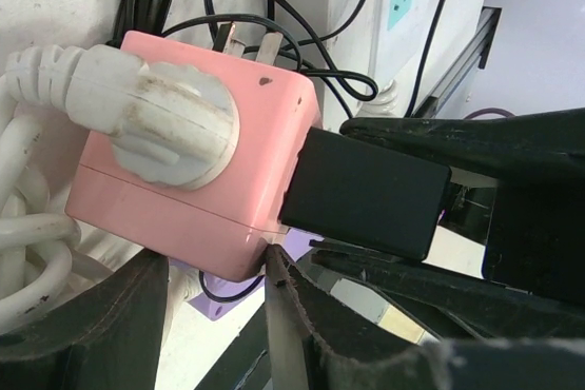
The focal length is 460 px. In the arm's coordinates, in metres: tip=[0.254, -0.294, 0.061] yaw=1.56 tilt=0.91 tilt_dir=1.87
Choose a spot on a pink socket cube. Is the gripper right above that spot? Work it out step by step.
Pink socket cube: at (210, 226)
Going straight down, the gripper lands at: (104, 187)
Offset right in the picture: about -0.010 m (as if seen from straight overhead; perspective puts the point's pixel right of the landing spot)
Offset up in the picture: about 0.023 m (as if seen from straight overhead; perspective puts the point's pixel below the landing spot)
Picture right, in the arm's axes = (cos(yaw), sin(yaw)) = (cos(1.56), sin(1.56)) = (0.011, 1.000)
Picture up, in the arm's axes = (-sin(yaw), cos(yaw)) = (-1.000, 0.011)
Move = offset right * picture right + offset up * picture up = -0.010 * (0.011, 1.000) + 0.023 * (-1.000, 0.011) = (-0.023, -0.010) m
Goal = tip + move = (0.254, -0.294) + (-0.023, -0.010) = (0.231, -0.304) m
Length of the move = sqrt((-0.023)^2 + (-0.010)^2) = 0.025 m
Lined up (within 0.02 m)? 0.025 >= 0.02, so no
